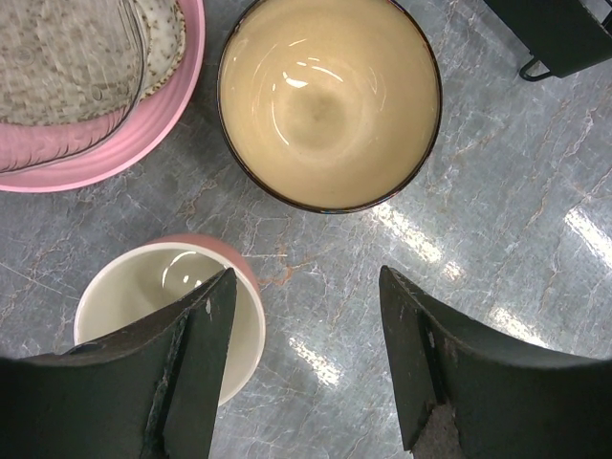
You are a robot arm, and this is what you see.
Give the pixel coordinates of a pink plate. (144,143)
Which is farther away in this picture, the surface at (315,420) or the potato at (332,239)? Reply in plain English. I can't find the potato in this picture.
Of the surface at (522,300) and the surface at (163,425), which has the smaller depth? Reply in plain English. Between the surface at (522,300) and the surface at (163,425), the one that comes first in depth is the surface at (163,425).
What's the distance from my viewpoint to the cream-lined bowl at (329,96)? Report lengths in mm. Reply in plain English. The camera is separated from the cream-lined bowl at (329,96) by 261 mm.
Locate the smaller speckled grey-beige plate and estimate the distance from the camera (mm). (166,40), 238 mm
